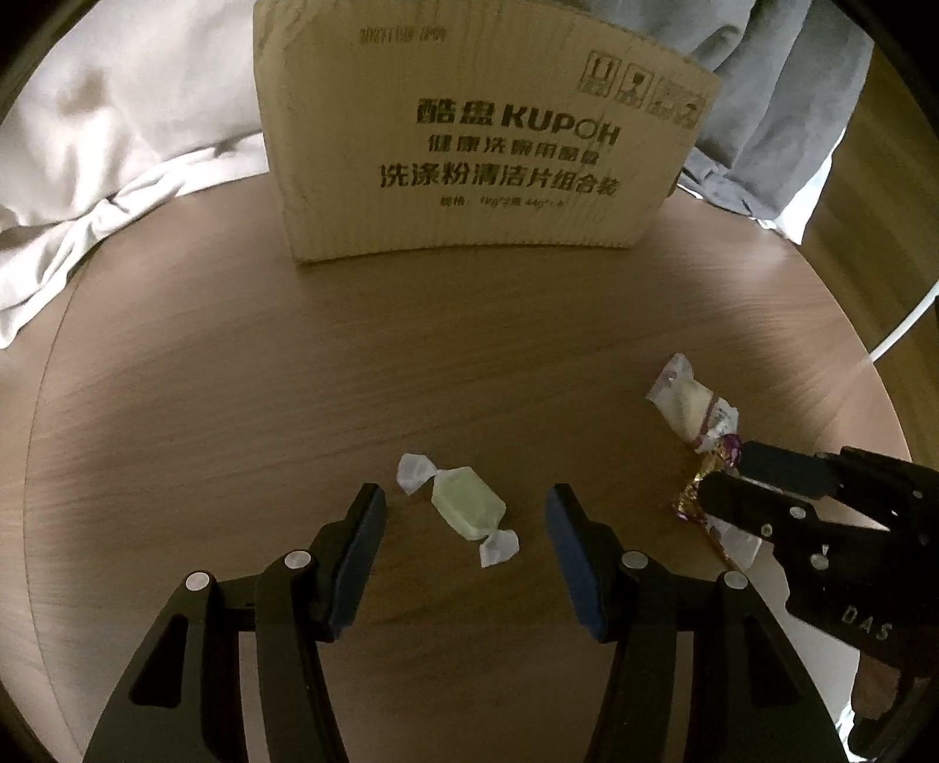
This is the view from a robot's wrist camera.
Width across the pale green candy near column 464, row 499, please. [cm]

1.9 centimeters

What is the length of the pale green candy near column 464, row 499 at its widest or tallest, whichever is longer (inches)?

1.1 inches

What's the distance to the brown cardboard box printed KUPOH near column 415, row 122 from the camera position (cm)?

12.0 centimeters

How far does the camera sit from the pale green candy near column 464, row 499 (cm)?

12.4 centimeters

